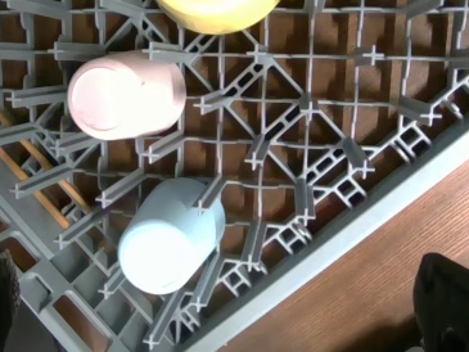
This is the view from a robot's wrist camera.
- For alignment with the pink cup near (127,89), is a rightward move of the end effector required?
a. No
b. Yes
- a
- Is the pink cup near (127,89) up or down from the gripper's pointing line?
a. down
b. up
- a
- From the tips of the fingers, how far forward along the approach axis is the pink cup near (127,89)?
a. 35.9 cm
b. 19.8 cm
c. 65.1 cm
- b
